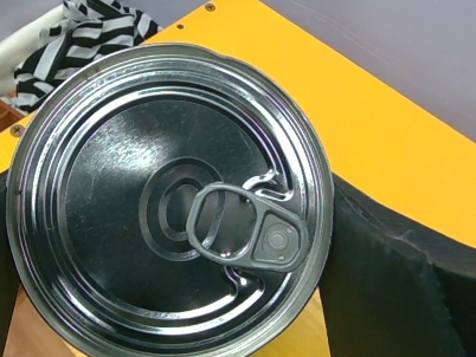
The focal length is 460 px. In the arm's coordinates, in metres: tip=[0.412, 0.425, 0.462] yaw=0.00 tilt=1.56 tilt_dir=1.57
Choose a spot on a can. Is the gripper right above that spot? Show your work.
Can: at (169, 195)
Going straight down, the gripper lands at: (172, 176)
Offset right in the picture ≈ -0.002 m
Offset up in the picture ≈ -0.020 m
Picture right, in the arm's axes = (cos(yaw), sin(yaw)) = (cos(0.00), sin(0.00)) = (1.000, 0.000)
Picture up, in the arm's axes = (-sin(yaw), cos(yaw)) = (0.000, 1.000)
Move = offset right × picture right + offset up × picture up = -0.002 × (1.000, 0.000) + (-0.020) × (0.000, 1.000) = (-0.002, -0.020) m
New position = tip + move = (0.412, 0.425) + (-0.002, -0.020) = (0.410, 0.405) m
Length of the move = √((-0.002)² + (-0.020)²) = 0.02010 m
Lined up (within 0.02 m)? 0.02010 ≥ 0.02, so no
